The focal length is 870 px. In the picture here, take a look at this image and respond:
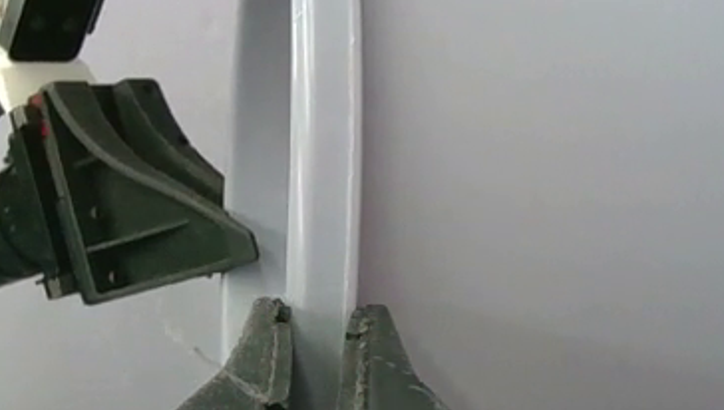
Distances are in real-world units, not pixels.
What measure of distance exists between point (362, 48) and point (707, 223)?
74mm

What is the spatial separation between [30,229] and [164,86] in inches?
16.85

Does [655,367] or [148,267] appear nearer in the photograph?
[655,367]

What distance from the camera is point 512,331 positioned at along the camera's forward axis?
0.502 feet

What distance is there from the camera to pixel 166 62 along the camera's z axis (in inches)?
31.94

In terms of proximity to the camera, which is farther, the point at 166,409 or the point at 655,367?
the point at 166,409

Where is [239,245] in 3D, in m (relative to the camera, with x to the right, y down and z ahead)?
(-0.051, 0.017, 0.361)

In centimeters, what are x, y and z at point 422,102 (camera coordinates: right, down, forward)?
(1.1, -1.8, 15.3)

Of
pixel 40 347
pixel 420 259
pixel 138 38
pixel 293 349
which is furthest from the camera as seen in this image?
pixel 40 347

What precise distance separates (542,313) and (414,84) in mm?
47

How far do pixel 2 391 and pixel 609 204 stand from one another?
826 millimetres

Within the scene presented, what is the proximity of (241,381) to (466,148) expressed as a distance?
0.225ft

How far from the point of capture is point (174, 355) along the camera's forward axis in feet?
2.976

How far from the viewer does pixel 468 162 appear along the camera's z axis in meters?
0.153

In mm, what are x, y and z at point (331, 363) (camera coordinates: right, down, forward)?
(-4, 20, 109)

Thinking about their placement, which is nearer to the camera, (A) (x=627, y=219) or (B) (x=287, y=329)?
(B) (x=287, y=329)

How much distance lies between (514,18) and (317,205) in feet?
0.188

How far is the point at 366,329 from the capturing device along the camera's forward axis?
0.405 feet

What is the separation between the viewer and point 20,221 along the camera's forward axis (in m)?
0.411

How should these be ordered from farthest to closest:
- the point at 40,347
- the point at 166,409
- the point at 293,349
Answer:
1. the point at 166,409
2. the point at 40,347
3. the point at 293,349

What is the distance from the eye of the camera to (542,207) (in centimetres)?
15.6

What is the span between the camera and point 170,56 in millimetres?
811

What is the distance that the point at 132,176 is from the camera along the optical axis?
37.9 centimetres
